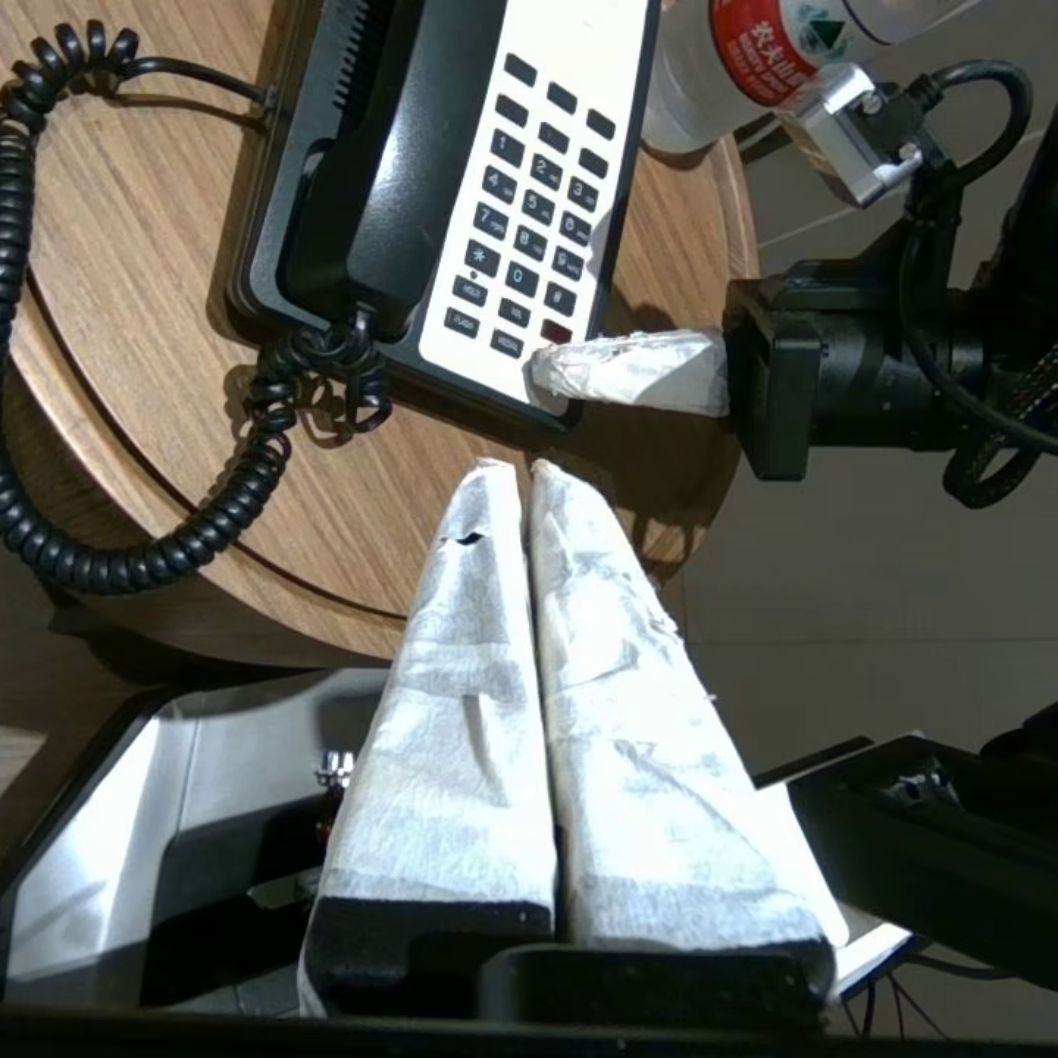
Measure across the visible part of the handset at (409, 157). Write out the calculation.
Real size ≈ 4.3 cm
Endpoints: (343, 135), (461, 175)
Size in the image = √((461 − 343)² + (175 − 135)²) = 125 px
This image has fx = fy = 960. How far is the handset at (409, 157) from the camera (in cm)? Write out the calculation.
Distance from the camera = focal length × real size / size in the image = 960 × 4.3 / 125 = 33.0 cm
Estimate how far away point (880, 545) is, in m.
1.118
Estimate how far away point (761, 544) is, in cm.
125.9
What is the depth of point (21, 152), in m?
0.293
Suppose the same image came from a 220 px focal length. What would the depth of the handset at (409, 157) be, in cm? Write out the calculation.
Distance from the camera = focal length × real size / size in the image = 220 × 4.3 / 125 = 7.6 cm
